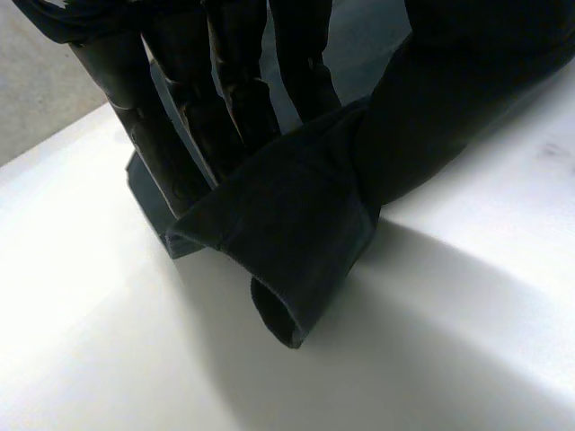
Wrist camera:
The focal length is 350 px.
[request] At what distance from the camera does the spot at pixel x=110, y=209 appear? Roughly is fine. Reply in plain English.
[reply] The spot at pixel x=110, y=209 appears at a camera distance of 25 cm.
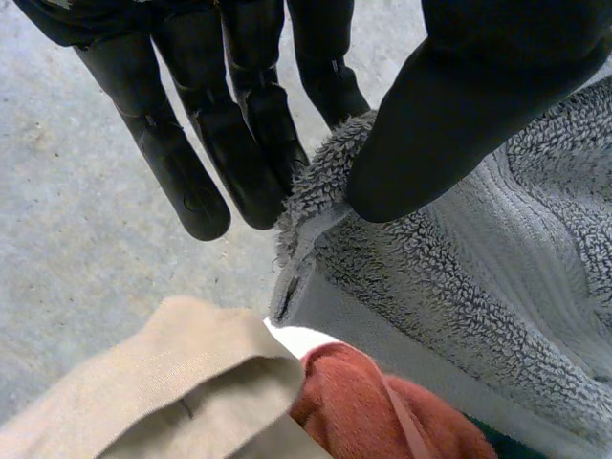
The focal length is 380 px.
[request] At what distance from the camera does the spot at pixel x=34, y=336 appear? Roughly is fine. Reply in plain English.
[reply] The spot at pixel x=34, y=336 appears at a camera distance of 51 cm.
